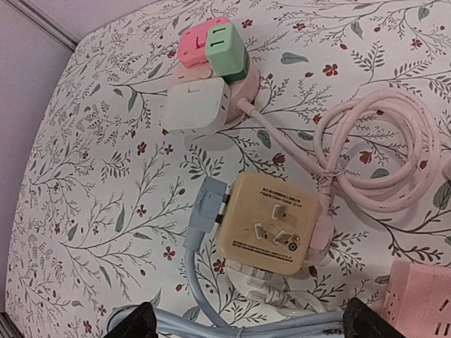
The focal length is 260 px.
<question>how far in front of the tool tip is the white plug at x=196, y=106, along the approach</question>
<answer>6.8 in</answer>
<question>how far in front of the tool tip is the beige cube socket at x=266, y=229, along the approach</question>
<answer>2.6 in</answer>
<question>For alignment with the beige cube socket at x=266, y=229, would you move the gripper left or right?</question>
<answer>right</answer>
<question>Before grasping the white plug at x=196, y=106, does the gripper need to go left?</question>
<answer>yes</answer>
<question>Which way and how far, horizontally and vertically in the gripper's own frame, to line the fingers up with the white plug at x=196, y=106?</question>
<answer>left 1.8 in, up 2.1 in</answer>
